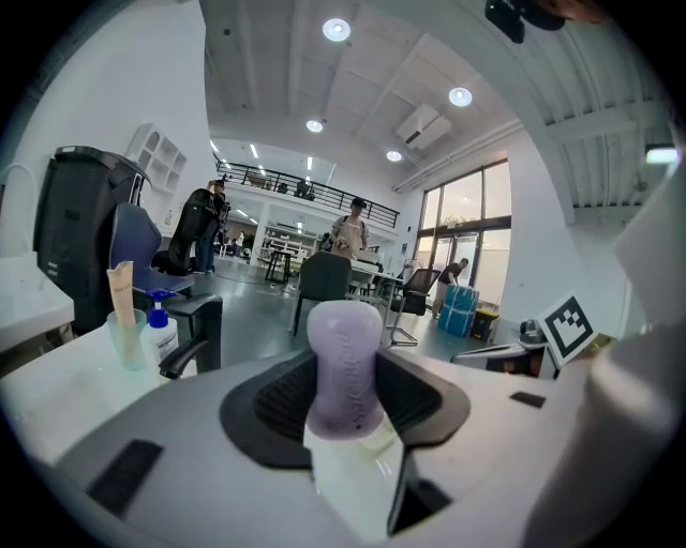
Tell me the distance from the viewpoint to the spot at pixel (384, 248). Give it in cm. Roughly 642.1 centimeters.
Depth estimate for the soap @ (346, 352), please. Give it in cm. Roughly 8.4 centimeters.
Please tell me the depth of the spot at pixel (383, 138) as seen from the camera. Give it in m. Roughly 4.322 meters.
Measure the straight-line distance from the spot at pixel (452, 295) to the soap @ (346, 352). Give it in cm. Roughly 314.7 centimeters.
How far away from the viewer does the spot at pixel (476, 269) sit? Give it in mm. Roughly 3135 millimeters.
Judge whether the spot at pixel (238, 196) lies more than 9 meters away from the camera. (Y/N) N.
